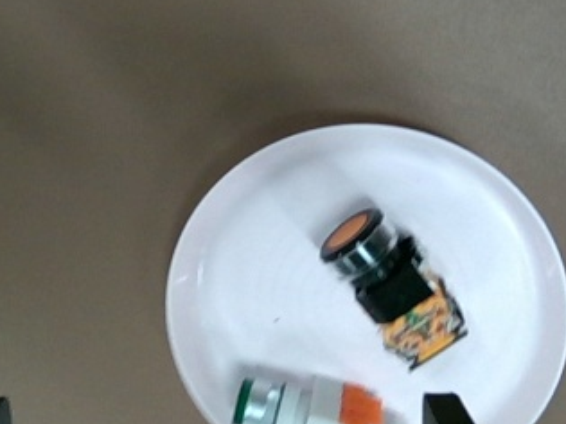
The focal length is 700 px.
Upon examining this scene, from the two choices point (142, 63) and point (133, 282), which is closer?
point (142, 63)

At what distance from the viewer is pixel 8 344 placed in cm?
37.4

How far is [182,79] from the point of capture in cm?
32.2

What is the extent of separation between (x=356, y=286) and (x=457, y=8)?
0.131 m

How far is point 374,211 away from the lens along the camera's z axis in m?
0.315

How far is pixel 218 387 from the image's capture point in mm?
353

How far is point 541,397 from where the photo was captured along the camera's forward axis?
331 mm

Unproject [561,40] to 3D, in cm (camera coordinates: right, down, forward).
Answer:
(12.0, -7.4, 29.8)

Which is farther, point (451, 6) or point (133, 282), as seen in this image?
point (133, 282)

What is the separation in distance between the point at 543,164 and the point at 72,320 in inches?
9.65

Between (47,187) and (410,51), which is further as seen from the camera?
(47,187)

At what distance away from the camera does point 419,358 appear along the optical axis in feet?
1.039

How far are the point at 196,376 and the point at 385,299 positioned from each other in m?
0.105

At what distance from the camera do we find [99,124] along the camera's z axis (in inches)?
13.12

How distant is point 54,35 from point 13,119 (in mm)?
48

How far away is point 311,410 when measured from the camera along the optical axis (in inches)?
13.08

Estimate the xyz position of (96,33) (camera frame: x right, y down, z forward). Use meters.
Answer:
(-0.088, -0.085, 0.321)

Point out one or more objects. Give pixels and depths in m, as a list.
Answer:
- orange switch (387, 272): 0.309 m
- white plate (254, 254): 0.336 m
